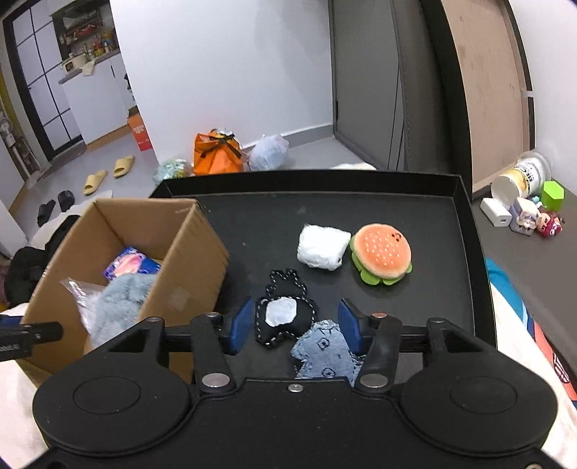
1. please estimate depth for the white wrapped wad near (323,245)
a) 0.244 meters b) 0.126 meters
a)
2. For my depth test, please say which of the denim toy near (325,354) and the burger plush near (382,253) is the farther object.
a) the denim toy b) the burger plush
b)
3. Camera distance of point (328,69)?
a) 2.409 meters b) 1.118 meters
b)
